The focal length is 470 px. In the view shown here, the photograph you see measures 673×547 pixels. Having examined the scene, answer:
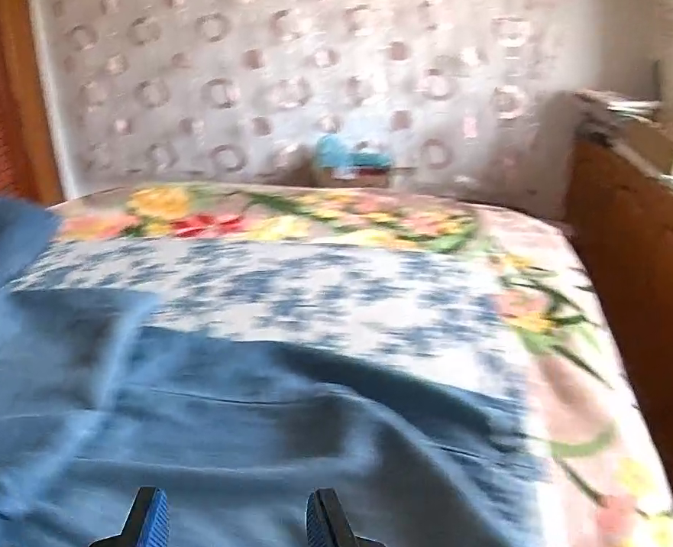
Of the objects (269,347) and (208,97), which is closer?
(269,347)

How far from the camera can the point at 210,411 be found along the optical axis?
0.805 ft

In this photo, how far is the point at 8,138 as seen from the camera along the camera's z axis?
3.367 feet

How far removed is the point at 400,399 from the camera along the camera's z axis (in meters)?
0.27

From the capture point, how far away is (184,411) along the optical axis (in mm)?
243

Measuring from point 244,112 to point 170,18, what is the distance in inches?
20.93

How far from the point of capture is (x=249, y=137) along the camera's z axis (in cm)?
193.5

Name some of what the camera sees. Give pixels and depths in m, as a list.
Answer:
- bed (623, 499): 0.471 m

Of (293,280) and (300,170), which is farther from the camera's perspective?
(300,170)

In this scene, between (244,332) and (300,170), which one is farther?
(300,170)

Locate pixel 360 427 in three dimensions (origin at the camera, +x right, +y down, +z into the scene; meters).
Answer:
(0.015, 0.081, 0.242)

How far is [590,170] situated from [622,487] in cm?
152.1

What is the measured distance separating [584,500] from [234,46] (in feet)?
6.19

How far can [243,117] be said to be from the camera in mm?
1895

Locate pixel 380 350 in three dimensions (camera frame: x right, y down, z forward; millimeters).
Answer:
(32, 53, 326)

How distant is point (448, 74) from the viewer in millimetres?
1751

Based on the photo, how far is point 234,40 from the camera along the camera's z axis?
5.700 ft

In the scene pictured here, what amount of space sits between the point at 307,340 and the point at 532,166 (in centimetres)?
185.3
